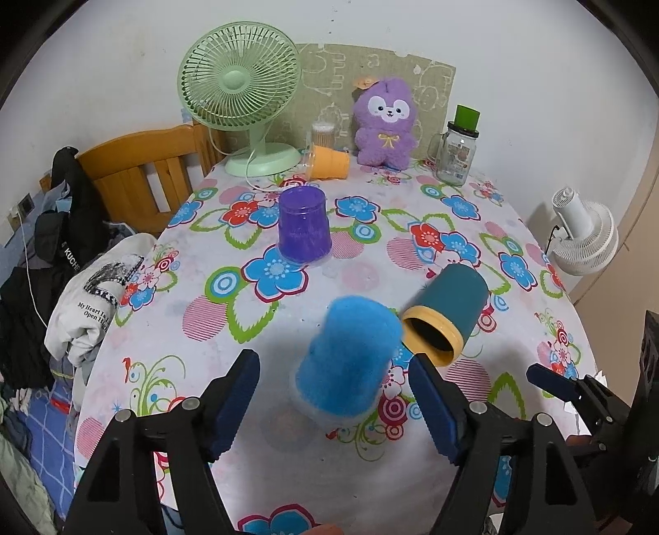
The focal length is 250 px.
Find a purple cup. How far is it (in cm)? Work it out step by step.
Pixel: (305, 240)
Edge pixels: (304, 185), (304, 263)
Span in the image = 263 − 185 = 78 px
True span ≈ 9.4 cm
Distance = focal length × true span / span in the image = 250 × 9.4 / 78 = 30.1 cm
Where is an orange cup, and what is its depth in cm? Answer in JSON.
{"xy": [323, 164], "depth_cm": 42.5}
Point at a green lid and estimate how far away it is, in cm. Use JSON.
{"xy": [465, 116], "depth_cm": 38.1}
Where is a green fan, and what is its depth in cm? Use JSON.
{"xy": [223, 97], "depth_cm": 30.2}
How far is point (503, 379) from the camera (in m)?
0.220
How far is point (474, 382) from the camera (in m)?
0.221
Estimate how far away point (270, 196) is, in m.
0.421
